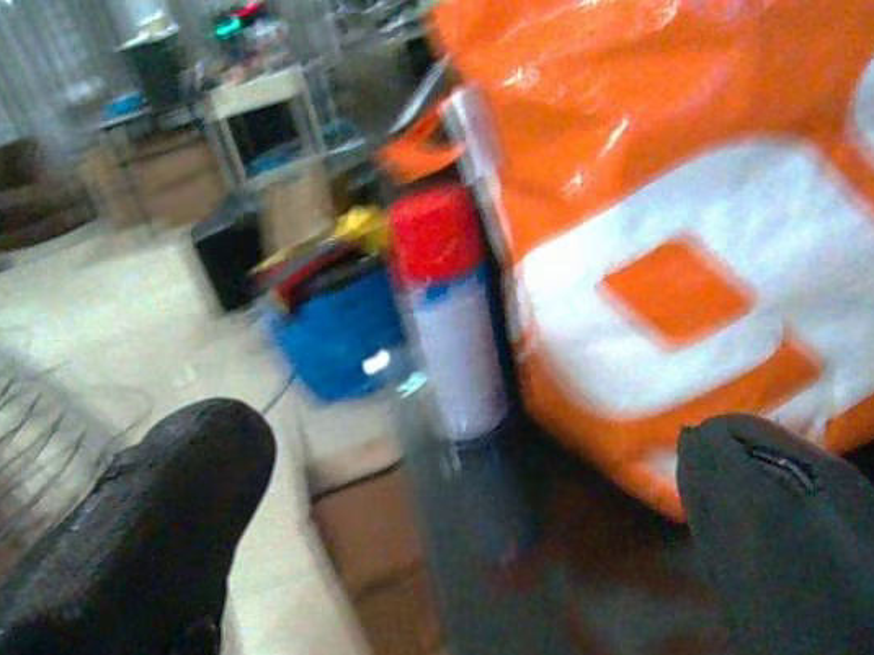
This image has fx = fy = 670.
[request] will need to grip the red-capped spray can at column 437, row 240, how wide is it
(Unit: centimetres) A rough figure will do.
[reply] About 6 cm across.
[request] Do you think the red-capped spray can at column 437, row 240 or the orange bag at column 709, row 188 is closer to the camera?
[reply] The orange bag, I think.
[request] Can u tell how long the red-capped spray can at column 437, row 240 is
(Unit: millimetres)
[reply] Somewhere around 193 mm.
